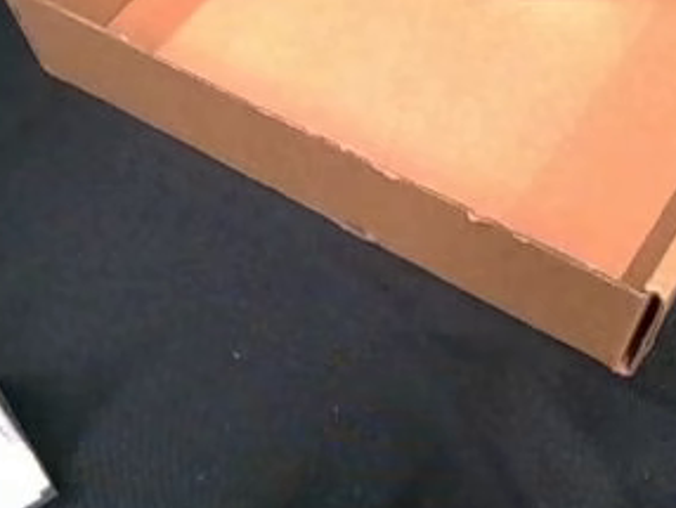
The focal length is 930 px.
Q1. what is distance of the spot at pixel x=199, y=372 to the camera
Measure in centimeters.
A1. 24.0 centimeters

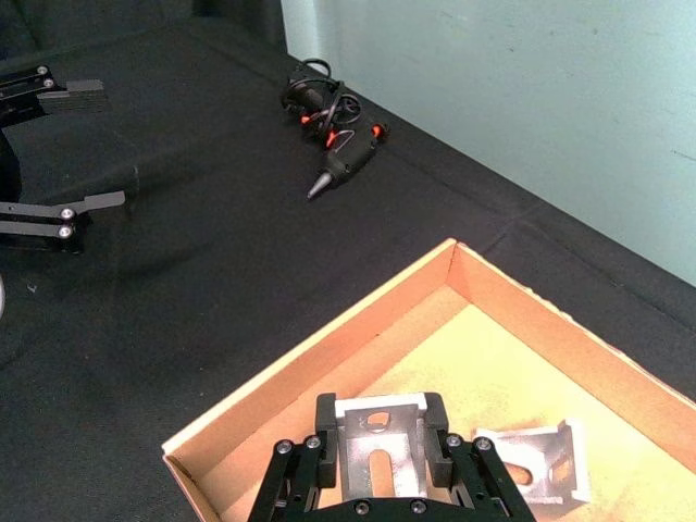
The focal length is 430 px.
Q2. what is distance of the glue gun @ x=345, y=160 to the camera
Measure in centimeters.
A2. 36.6 centimeters

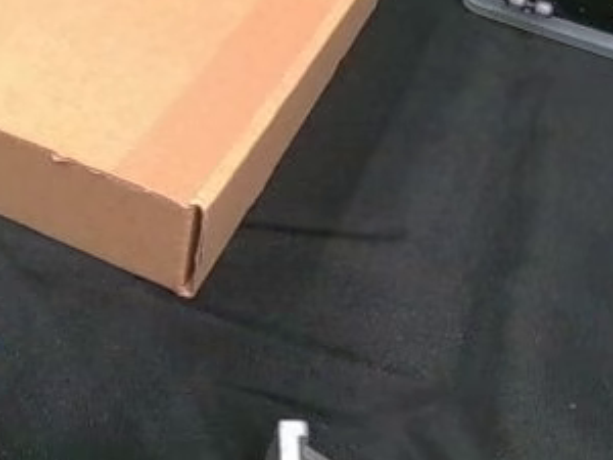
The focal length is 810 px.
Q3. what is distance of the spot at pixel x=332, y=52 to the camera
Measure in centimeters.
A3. 31.3 centimeters

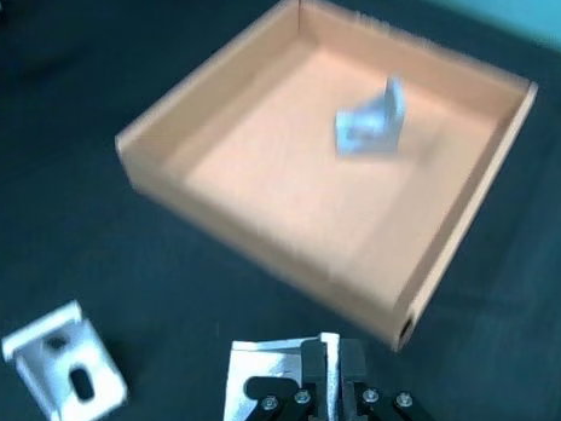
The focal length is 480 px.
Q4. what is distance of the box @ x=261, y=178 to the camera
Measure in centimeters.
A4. 32.4 centimeters

